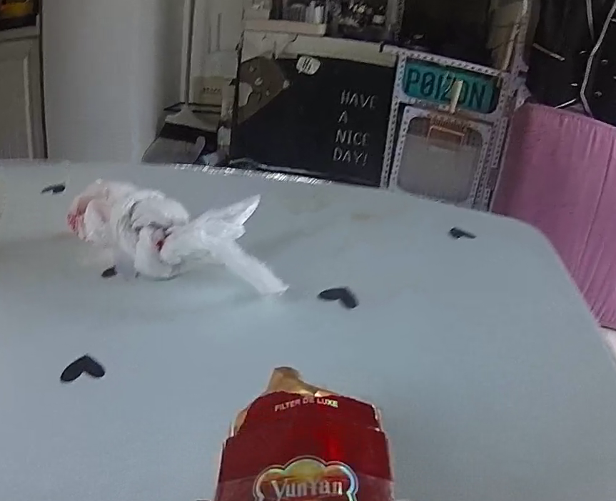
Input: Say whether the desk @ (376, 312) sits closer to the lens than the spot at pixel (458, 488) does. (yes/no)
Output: no
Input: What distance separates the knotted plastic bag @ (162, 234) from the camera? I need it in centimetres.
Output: Close to 35.0 cm.
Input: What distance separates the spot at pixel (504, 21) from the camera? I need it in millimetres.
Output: 1850 mm from the camera.
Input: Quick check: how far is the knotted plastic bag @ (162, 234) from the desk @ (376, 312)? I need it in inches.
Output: It's about 5.9 in.
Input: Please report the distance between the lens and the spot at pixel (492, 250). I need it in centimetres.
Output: It's 46.9 cm away.
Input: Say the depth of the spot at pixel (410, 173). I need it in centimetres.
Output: Roughly 196.0 cm from the viewpoint.
